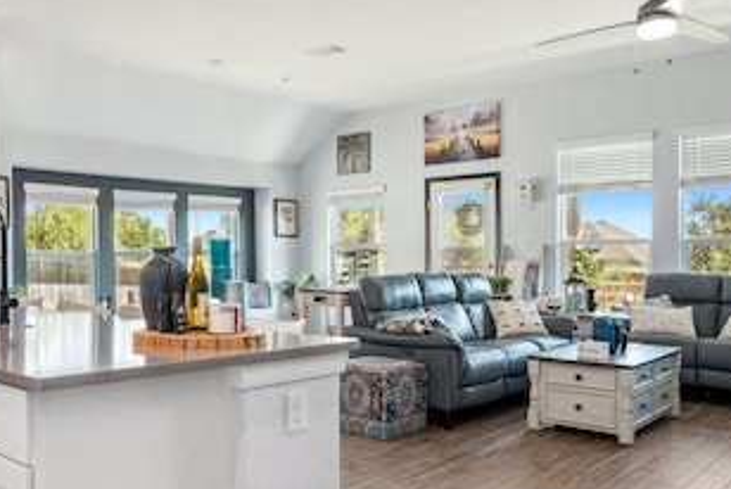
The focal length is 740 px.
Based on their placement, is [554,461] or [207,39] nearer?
[554,461]

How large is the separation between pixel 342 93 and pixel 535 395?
14.7ft

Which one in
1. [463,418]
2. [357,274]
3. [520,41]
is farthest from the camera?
[357,274]

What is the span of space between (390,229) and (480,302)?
99.1 inches

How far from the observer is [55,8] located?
16.4 ft

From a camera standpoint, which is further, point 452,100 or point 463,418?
point 452,100

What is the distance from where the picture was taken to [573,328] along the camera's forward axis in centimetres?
698

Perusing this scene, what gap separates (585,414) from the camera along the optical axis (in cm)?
514

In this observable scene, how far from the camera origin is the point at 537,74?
26.5 ft

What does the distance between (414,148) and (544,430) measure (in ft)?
15.3

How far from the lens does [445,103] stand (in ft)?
29.4

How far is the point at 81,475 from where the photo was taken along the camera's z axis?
1.71 metres

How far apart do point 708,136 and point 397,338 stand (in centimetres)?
390

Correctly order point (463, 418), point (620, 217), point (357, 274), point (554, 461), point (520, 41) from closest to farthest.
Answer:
point (554, 461) → point (463, 418) → point (520, 41) → point (620, 217) → point (357, 274)

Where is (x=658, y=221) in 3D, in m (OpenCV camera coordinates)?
(2.73, -0.21, 7.67)

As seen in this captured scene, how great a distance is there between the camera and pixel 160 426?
6.25ft

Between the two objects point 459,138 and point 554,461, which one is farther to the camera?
point 459,138

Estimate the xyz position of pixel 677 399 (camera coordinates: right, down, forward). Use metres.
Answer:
(2.24, 1.16, 5.91)

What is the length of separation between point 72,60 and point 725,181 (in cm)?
603

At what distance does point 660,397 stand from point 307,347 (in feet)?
13.7

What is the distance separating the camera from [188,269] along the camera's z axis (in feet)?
7.80

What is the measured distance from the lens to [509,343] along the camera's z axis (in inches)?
248

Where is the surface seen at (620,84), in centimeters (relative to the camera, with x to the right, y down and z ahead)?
(244, -157, 786)
